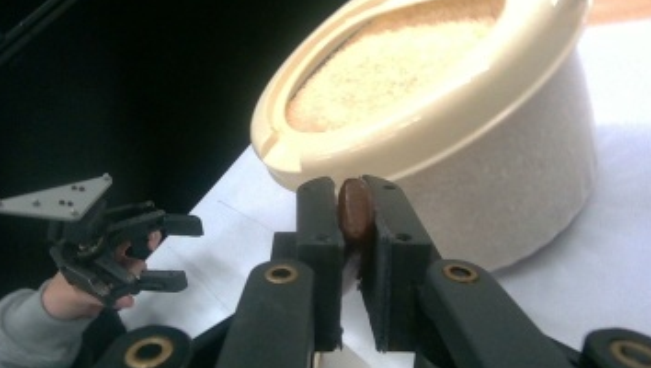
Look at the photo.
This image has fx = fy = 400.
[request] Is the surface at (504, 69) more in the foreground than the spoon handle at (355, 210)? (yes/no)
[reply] no
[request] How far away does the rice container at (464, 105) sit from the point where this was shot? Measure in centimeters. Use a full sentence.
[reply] The z-distance from the camera to the rice container at (464, 105) is 16.4 cm.
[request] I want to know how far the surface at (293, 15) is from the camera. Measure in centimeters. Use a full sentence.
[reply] The range from the camera to the surface at (293, 15) is 136.5 cm.
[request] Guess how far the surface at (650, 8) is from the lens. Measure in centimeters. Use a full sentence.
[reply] The z-distance from the camera to the surface at (650, 8) is 37.5 cm.
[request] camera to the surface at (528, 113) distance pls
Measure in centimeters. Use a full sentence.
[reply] The estimated depth of the surface at (528, 113) from the camera is 18.5 cm.
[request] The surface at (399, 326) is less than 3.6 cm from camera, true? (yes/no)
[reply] no
